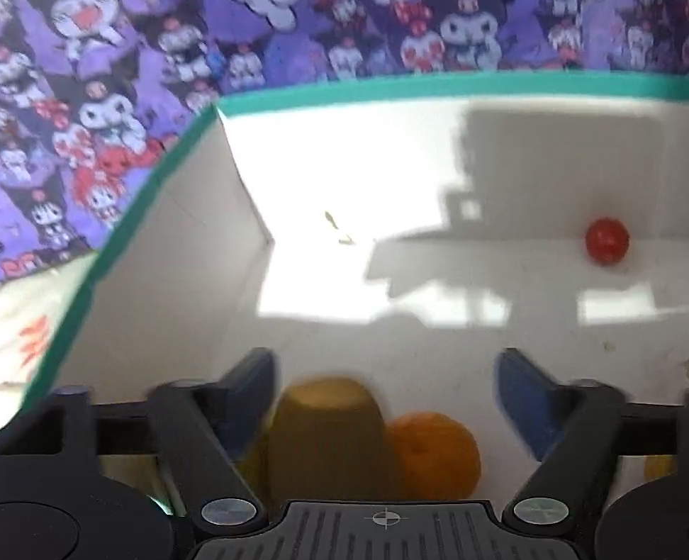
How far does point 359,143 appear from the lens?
28.0 cm

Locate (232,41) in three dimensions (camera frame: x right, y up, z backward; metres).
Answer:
(-0.061, 0.124, -0.254)

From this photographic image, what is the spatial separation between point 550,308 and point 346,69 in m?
0.171

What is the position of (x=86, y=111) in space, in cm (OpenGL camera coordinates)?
(-14.9, 9.2, -26.5)

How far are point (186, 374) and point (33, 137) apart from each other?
16.6 centimetres

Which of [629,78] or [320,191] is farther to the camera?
[320,191]

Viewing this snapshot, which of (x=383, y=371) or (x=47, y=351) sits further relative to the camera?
(x=383, y=371)

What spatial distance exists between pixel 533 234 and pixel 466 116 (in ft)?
0.296

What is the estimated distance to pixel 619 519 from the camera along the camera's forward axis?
0.057 m

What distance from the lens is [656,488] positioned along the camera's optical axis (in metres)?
0.061

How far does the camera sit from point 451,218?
1.009 ft

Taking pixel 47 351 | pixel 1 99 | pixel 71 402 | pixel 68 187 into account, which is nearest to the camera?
pixel 71 402

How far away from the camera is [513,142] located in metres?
0.259

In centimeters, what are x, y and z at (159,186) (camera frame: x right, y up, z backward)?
(-8.9, 4.3, -24.0)

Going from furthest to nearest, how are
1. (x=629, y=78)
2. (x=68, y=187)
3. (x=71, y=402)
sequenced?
(x=68, y=187) > (x=629, y=78) > (x=71, y=402)

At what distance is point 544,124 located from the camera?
0.248 meters

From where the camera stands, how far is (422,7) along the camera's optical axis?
0.250 m

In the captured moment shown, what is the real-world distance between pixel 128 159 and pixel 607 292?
28.7 centimetres

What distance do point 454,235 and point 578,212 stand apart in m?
0.076

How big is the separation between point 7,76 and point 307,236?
212 mm

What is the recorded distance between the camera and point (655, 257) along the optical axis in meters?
0.275

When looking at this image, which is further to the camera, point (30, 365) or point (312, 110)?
point (30, 365)

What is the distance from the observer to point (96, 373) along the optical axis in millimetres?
194
